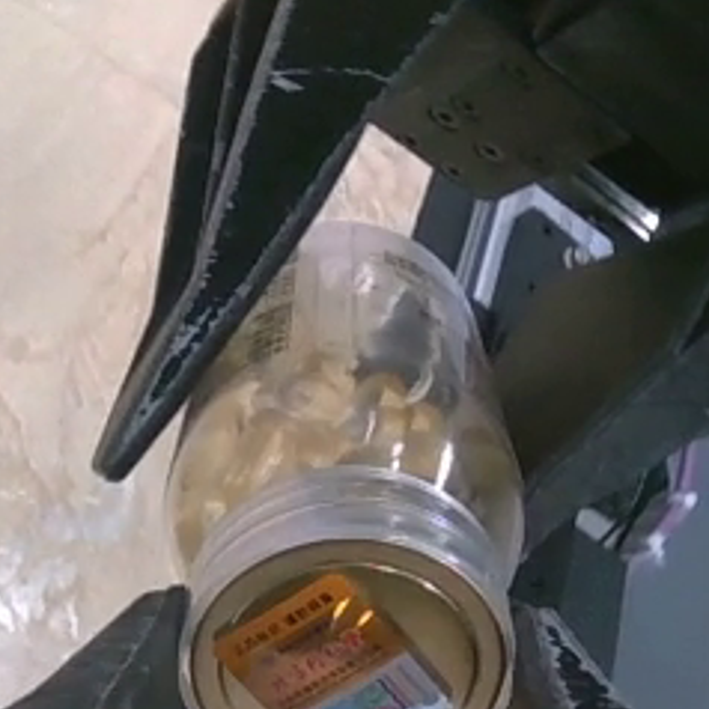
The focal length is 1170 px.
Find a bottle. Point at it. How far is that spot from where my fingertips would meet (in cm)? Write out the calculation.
Where the fingertips would meet: at (347, 621), depth ≈ 14.8 cm
Bottle: at (344, 481), depth ≈ 14.0 cm
Ahead = object depth − fingertip depth = 14.0 − 14.8 = -0.8 cm
Right of the fingertips ≈ 0.0 cm
Down from the fingertips ≈ -1.8 cm
Straight-line distance = √(ahead² + right² + down²) = √((-0.8)² + 0.0² + (-1.8)²) = 2.0 cm
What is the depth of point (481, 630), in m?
0.135
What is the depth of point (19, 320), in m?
0.388
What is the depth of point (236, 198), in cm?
15.7
